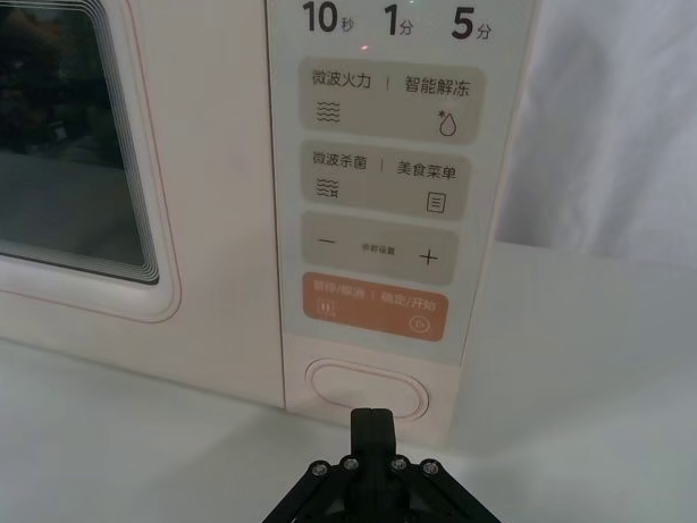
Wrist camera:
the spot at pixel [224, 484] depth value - 20.3 centimetres
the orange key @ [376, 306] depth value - 17.9 centimetres
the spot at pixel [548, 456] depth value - 22.4 centimetres
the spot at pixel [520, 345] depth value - 29.8 centimetres
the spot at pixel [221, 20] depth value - 14.3 centimetres
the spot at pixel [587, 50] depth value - 41.2 centimetres
